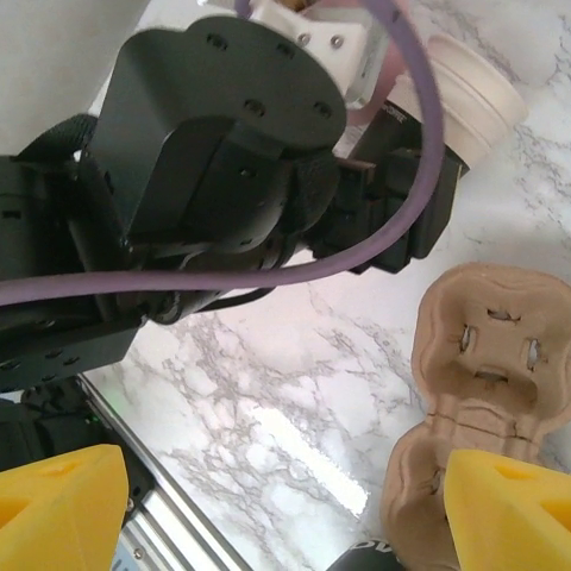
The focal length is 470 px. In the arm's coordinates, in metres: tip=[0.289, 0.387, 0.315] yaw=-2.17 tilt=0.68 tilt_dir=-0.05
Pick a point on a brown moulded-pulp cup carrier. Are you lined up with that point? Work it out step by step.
Brown moulded-pulp cup carrier: at (504, 346)
Where the gripper would land, going straight down: (429, 387)
Gap right in the image ≈ 0.050 m
Gap up in the image ≈ 0.028 m
Image right, in the arm's axes = (cos(yaw), sin(yaw)) = (cos(-2.17), sin(-2.17)) = (-0.564, -0.826)
Image up, in the arm's axes = (-sin(yaw), cos(yaw)) = (0.826, -0.564)
Move = gap right × image right + gap up × image up = 0.050 × (-0.564, -0.826) + 0.028 × (0.826, -0.564) = (-0.005, -0.057) m
Target = tip + move = (0.289, 0.387) + (-0.005, -0.057) = (0.284, 0.330) m
Length of the move = √((-0.005)² + (-0.057)²) = 0.057 m
Lined up (within 0.02 m)? 0.057 ≥ 0.02, so no
